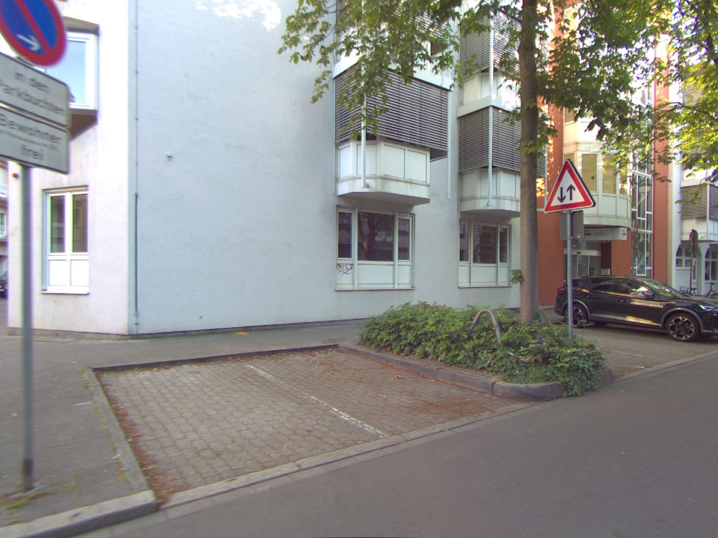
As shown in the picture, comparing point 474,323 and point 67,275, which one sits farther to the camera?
point 67,275

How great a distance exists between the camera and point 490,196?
13.6 metres

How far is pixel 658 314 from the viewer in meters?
11.2

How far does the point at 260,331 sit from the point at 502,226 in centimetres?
996

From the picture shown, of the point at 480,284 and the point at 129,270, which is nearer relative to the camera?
the point at 129,270

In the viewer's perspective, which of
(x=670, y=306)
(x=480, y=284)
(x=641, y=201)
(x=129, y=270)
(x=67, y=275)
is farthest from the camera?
(x=641, y=201)

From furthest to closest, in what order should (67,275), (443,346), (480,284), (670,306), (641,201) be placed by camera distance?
1. (641,201)
2. (480,284)
3. (670,306)
4. (67,275)
5. (443,346)

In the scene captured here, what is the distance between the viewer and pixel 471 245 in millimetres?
18184

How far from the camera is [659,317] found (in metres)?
11.1

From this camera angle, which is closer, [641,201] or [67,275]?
[67,275]

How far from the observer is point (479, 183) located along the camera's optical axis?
13635 mm

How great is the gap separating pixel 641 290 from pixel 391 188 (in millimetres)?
6954

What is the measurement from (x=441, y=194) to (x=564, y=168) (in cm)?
707

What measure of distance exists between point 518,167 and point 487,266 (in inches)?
351

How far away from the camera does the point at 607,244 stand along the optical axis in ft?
68.4

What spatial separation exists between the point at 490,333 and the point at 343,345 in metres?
2.92

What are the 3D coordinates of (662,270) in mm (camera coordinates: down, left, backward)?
(67, -16907, -24386)

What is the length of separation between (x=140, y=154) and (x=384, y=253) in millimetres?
8669

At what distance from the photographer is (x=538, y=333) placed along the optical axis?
21.1 ft

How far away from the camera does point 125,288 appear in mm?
8631

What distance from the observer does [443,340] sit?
6.93 m

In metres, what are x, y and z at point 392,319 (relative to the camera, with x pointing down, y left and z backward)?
(0.89, -0.61, -8.05)

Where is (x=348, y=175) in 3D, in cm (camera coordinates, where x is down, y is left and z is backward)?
(-221, 24, -1092)
